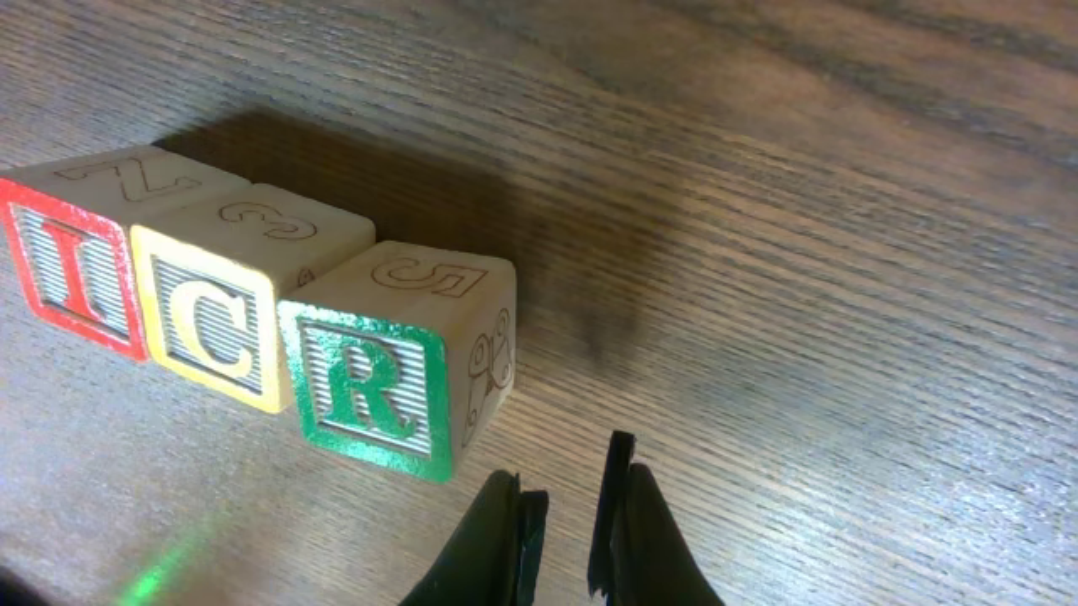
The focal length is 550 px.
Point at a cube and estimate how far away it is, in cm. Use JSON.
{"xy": [245, 244], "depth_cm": 9.2}
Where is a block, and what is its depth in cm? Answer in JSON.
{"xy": [398, 329], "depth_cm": 8.1}
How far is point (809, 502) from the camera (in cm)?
10.6
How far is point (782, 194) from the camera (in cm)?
8.4
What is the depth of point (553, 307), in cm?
10.6
